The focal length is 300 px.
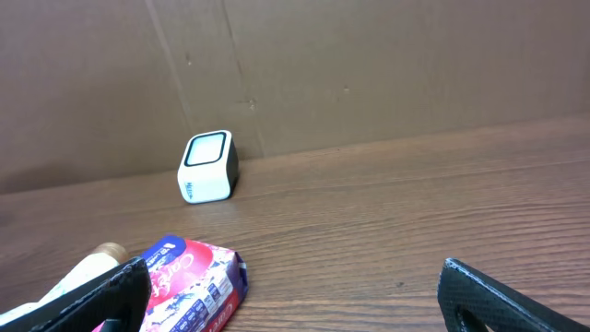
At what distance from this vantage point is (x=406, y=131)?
59.8 cm

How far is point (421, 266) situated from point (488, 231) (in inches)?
3.69

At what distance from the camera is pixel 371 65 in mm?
552

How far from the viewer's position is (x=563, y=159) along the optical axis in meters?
0.430

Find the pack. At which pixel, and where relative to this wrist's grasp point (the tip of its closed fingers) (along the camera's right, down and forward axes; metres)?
(190, 281), offset (-0.096, 0.075, 0.185)

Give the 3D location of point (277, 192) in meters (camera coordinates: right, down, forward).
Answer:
(-0.025, 0.047, 0.510)

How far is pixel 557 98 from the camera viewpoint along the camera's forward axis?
0.537 m

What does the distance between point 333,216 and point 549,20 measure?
48.4 cm

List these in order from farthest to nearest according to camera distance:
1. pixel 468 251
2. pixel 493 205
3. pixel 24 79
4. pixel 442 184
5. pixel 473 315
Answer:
pixel 24 79
pixel 442 184
pixel 493 205
pixel 468 251
pixel 473 315

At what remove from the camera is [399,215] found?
0.391 m

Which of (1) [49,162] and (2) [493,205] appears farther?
(1) [49,162]

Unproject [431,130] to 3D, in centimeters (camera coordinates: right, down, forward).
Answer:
(27.7, -6.8, 59.1)

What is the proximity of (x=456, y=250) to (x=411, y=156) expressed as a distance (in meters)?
0.235

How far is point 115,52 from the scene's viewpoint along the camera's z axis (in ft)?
1.961

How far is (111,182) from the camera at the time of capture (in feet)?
2.340

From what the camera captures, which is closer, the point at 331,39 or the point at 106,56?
the point at 331,39

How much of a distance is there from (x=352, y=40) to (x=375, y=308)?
44.4 cm

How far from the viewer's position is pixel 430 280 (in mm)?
293
